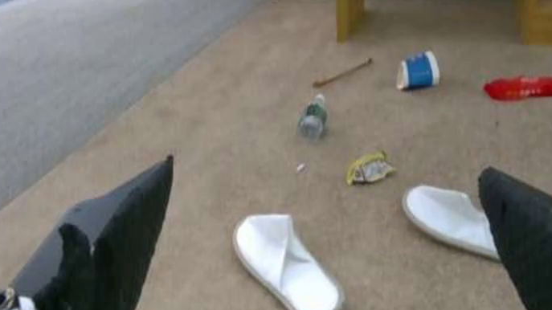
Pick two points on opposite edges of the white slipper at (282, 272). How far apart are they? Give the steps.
Real span ≈ 9.1 cm
Endpoints: (264, 285), (310, 253)
Span in pixels = √((310 − 264)² + (285 − 253)²) = 56 px
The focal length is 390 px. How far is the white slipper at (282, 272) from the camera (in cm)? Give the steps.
Depth = focal length × real span / span in pixels = 390 × 9.1 / 56 = 63.4 cm
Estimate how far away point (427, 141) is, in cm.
94.1
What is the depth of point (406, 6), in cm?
177.6
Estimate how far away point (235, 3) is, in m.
2.127
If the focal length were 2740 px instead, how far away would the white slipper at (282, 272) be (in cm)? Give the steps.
Depth = focal length × real span / span in pixels = 2740 × 9.1 / 56 = 445.2 cm
